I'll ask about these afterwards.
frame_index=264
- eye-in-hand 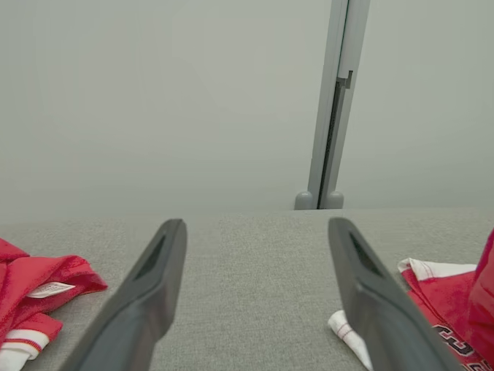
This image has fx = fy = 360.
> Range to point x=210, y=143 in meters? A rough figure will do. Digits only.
0.74
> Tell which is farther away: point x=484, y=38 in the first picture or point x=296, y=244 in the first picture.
point x=484, y=38 in the first picture
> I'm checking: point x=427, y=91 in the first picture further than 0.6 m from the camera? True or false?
true
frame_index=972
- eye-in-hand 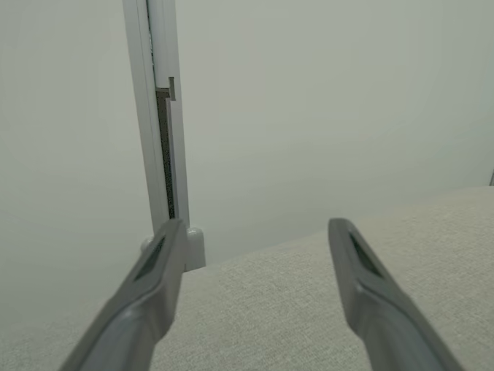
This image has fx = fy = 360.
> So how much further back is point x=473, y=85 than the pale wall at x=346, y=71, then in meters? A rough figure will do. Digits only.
0.18
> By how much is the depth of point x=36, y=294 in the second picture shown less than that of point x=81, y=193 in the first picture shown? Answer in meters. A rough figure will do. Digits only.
0.17
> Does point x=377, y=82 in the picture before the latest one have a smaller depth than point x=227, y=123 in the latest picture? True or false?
false
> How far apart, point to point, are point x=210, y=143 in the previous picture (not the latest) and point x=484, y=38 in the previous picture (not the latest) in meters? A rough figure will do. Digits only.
0.59
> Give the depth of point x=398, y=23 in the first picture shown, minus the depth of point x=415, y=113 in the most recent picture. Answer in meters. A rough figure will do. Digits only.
-0.14
